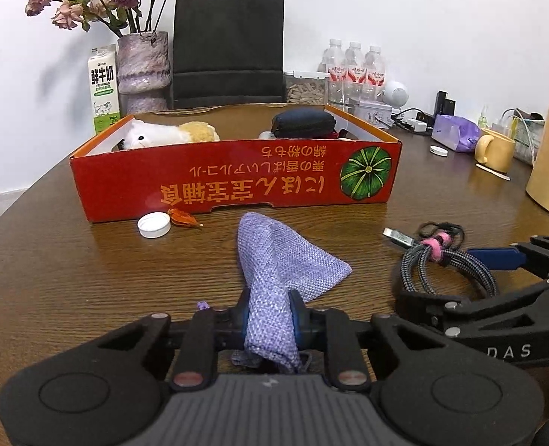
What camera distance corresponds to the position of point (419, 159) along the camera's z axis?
45.9 centimetres

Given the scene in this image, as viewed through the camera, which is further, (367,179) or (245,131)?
(245,131)

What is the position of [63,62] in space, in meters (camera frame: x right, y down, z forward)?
(-0.609, -0.472, 0.537)

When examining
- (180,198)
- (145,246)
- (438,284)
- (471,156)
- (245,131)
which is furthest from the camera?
(471,156)

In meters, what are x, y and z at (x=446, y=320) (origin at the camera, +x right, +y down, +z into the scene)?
(0.090, 0.050, 0.120)

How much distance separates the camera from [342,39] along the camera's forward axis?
652 millimetres

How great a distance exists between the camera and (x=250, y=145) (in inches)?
9.14

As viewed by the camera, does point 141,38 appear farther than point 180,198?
Yes

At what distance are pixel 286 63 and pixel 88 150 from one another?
24.13 inches

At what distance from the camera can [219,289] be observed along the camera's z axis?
185mm

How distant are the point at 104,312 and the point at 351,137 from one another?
0.350m

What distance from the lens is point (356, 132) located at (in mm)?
351

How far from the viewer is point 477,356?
2.21 inches

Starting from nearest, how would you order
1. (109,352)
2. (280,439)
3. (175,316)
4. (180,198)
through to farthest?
(280,439)
(109,352)
(175,316)
(180,198)

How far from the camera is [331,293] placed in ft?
0.603

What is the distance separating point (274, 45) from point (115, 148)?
1.447 ft

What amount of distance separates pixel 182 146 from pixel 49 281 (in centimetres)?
16.4

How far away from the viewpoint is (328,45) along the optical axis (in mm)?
659

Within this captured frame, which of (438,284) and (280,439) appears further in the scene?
(438,284)

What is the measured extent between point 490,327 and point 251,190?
0.219m

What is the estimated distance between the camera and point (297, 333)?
0.101m

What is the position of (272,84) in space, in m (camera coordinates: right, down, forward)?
(-0.004, -0.321, 0.595)
